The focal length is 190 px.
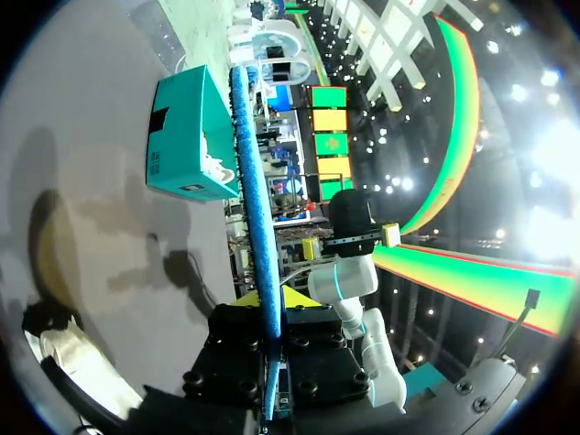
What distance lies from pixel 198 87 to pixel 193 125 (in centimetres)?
10.6

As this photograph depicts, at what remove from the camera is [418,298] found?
427.2cm

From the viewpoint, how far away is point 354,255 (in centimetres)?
30.2

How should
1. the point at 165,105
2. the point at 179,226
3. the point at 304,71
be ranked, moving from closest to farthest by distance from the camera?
the point at 165,105 < the point at 179,226 < the point at 304,71

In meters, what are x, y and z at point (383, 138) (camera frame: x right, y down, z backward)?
(2.983, -2.490, -5.293)

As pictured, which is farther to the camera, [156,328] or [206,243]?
[206,243]

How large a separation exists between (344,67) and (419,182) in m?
5.352

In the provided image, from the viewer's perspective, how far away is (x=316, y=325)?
0.065m

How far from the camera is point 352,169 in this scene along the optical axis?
23.093 ft

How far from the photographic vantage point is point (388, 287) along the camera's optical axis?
5.459 metres

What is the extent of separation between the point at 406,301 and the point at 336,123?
21.284 ft

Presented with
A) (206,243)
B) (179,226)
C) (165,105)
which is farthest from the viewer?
(206,243)

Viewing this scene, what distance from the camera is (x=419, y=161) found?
4.152 m

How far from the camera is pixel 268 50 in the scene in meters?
4.078

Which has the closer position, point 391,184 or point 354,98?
point 391,184

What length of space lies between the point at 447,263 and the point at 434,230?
1.253 metres

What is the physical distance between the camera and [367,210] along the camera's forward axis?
296 millimetres

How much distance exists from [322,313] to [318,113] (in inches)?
287.56

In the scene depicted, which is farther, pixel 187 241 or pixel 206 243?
pixel 206 243

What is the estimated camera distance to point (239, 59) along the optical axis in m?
4.096

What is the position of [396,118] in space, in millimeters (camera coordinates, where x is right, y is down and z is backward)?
(3172, -2917, -4578)

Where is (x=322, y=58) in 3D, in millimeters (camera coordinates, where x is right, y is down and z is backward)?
(1316, -6247, -5633)

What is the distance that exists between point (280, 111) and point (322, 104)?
154.7 cm
